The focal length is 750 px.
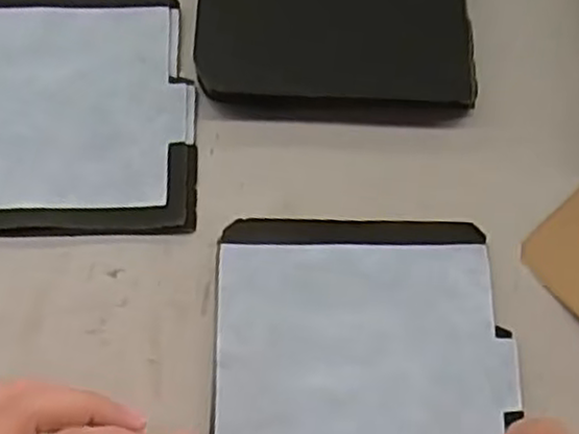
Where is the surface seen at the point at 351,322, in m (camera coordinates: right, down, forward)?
(0.028, 0.048, 0.348)

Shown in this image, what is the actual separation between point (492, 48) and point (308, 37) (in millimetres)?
97

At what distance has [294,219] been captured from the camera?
36.4 cm

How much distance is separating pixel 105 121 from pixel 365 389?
0.588 ft

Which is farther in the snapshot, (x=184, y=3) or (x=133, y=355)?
(x=184, y=3)

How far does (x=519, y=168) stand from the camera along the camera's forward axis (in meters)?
0.38

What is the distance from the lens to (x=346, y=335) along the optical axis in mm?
347

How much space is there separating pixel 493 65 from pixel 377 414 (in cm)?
18.6

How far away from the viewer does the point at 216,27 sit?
0.37m

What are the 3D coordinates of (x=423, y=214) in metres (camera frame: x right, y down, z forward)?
(0.064, -0.001, 0.365)

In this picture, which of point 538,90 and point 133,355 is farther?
point 538,90

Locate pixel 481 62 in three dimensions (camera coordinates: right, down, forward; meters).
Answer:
(0.100, -0.080, 0.387)

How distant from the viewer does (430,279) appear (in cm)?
35.4

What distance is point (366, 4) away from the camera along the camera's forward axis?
389mm

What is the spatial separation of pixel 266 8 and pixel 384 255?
139 millimetres

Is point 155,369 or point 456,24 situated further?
point 456,24

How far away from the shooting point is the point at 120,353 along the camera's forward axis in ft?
1.14

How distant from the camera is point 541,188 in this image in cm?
37.3

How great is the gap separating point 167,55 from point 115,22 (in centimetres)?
3.4

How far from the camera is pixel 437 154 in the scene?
1.226 feet

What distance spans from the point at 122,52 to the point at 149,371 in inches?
6.29
